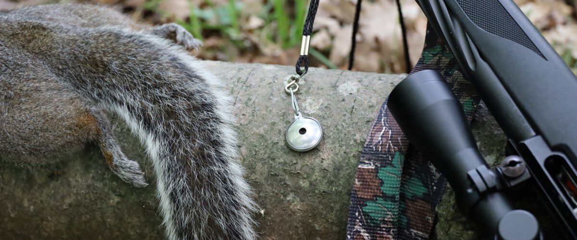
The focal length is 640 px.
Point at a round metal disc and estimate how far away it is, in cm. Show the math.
Position in the image: (304, 134)
Opposite edges: (288, 144), (320, 124)
Span in pixels = sqrt((320 - 288)**2 + (144 - 124)**2) = 38 px
True span ~ 2.9 cm
Depth = focal length * true span / span in pixels = 640 * 2.9 / 38 = 48.8 cm
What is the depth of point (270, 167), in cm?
49.4
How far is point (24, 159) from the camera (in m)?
0.522
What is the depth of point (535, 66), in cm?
41.2
